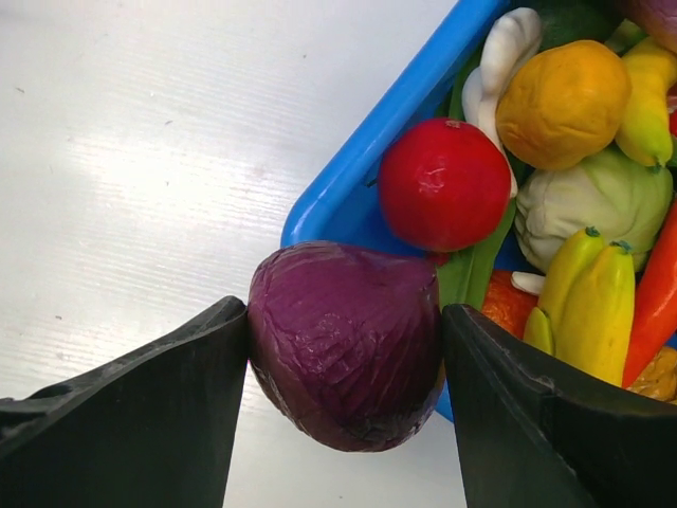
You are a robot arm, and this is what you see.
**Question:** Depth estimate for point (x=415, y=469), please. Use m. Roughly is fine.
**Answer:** 0.36 metres or so.

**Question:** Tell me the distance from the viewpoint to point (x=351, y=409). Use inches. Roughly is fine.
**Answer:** Somewhere near 5 inches.

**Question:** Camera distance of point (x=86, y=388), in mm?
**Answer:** About 75 millimetres from the camera.

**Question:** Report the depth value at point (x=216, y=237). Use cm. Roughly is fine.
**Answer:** It's roughly 35 centimetres from the lens.

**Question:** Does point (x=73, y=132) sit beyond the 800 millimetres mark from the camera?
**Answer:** No.

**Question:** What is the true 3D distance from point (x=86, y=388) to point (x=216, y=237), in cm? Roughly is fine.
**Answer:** Around 28 centimetres, point to point.

